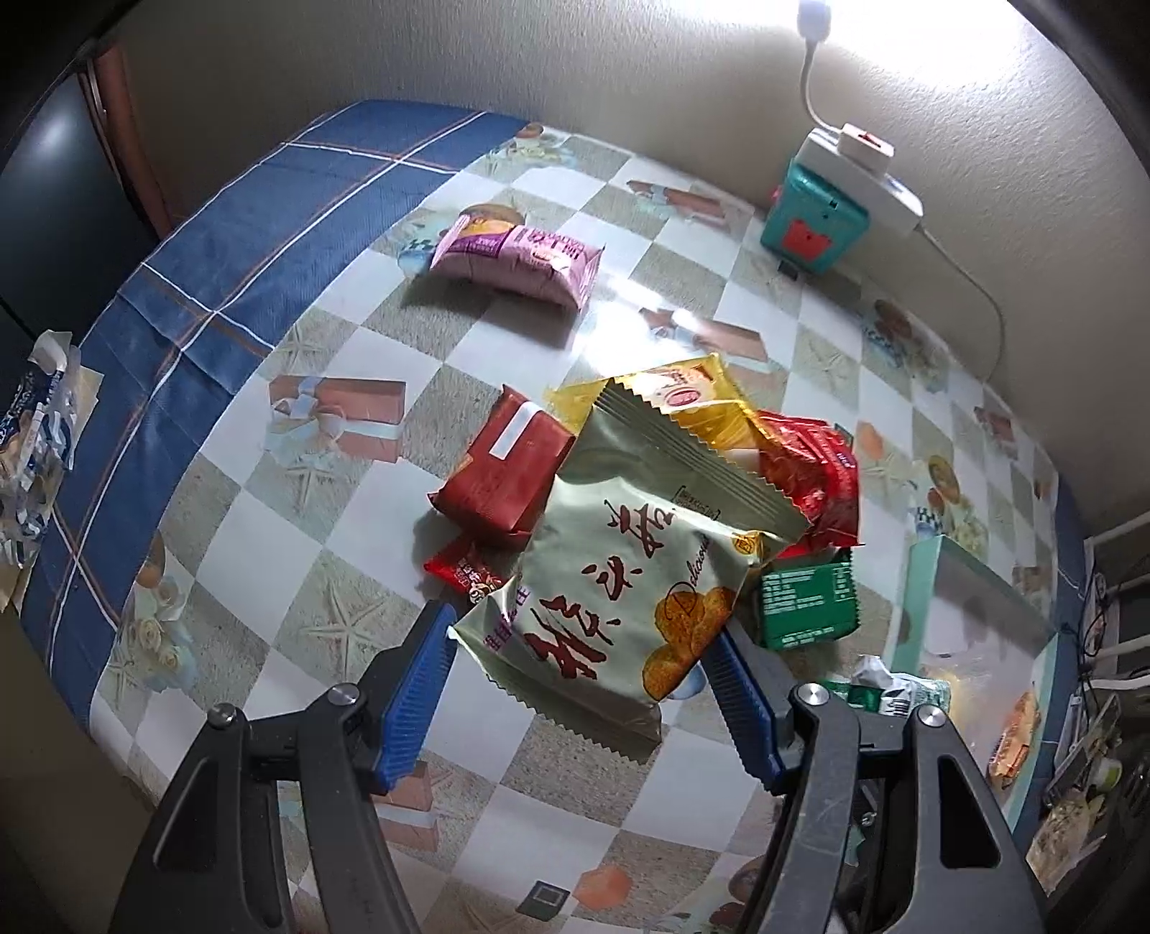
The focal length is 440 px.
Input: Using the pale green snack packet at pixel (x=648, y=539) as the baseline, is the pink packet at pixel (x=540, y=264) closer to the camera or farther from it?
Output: farther
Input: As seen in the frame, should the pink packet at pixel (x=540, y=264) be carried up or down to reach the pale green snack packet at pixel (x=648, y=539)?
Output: down
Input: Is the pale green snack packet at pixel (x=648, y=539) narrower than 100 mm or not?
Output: yes
